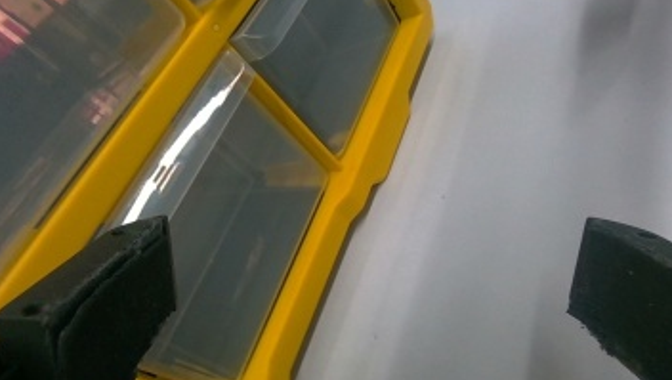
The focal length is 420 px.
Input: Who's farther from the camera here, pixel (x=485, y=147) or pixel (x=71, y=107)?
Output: pixel (x=485, y=147)
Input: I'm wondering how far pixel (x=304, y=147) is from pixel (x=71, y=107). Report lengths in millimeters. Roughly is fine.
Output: approximately 101 mm
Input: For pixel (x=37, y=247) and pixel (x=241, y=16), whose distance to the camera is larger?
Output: pixel (x=241, y=16)
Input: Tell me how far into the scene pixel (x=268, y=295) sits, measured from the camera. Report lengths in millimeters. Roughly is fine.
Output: approximately 182 mm
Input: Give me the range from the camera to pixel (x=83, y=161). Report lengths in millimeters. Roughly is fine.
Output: approximately 127 mm
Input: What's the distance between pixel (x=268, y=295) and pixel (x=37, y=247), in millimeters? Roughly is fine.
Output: approximately 92 mm
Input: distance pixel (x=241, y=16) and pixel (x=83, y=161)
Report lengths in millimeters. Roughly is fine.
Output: approximately 83 mm
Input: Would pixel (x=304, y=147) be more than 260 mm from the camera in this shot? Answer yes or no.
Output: no
